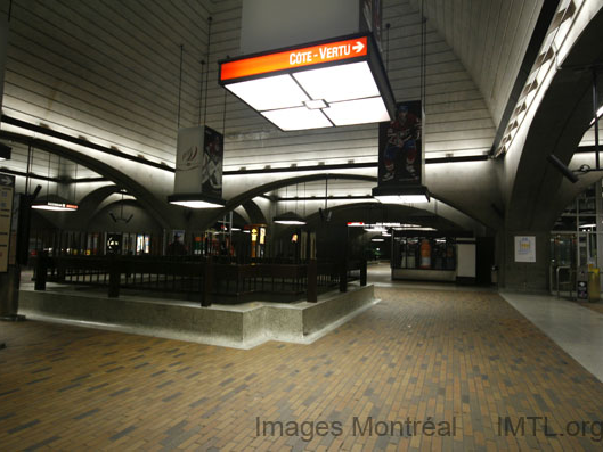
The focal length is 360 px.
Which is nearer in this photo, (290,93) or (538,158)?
(290,93)

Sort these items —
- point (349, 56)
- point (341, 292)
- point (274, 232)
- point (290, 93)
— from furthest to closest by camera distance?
point (274, 232) → point (341, 292) → point (290, 93) → point (349, 56)

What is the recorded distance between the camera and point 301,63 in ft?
11.8

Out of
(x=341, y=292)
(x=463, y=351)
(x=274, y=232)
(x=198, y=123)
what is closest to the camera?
(x=463, y=351)

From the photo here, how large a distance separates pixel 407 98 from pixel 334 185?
8283mm

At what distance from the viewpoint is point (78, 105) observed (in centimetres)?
1104

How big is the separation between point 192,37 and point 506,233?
12732 millimetres

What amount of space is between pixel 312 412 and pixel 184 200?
751 centimetres

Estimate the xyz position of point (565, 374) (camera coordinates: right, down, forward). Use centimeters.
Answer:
(308, 172, 404)

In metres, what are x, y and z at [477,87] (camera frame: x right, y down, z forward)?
(5.27, -4.17, 10.50)

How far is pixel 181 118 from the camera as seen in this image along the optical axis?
14.0 meters

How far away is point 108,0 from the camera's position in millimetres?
9022

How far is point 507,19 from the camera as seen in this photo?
6378 mm

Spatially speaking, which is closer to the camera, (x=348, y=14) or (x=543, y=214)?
(x=348, y=14)

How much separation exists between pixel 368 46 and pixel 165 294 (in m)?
6.13

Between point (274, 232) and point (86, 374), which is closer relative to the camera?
point (86, 374)

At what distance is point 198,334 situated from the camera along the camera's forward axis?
17.2 feet

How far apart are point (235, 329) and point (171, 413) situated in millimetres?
2100

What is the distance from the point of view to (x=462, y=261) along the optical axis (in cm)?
1615

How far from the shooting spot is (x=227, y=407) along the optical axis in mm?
3104

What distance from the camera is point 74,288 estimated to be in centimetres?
743

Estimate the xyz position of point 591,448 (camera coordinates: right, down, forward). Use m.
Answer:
(2.06, 1.58, 2.46)

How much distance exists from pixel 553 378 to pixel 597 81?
16.7ft
